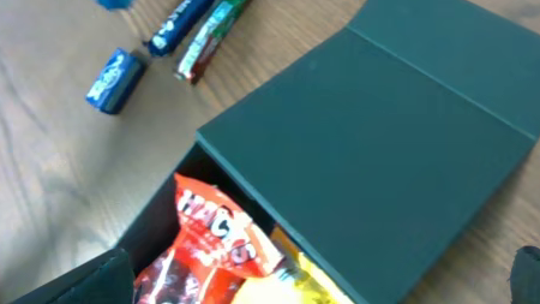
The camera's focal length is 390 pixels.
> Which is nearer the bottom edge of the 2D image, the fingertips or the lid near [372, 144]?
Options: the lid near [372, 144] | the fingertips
the fingertips
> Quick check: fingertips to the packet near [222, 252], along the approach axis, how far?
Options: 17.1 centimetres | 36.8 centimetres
17.1 centimetres
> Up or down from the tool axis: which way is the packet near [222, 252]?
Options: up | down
down
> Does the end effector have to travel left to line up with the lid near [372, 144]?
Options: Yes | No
No
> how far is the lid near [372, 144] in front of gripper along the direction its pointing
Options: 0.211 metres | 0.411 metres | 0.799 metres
0.211 metres
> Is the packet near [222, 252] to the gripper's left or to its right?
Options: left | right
left
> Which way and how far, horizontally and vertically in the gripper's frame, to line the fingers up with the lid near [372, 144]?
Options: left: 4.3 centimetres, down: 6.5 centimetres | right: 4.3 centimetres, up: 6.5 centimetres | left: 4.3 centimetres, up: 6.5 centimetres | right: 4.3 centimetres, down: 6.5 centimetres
right: 4.3 centimetres, down: 6.5 centimetres
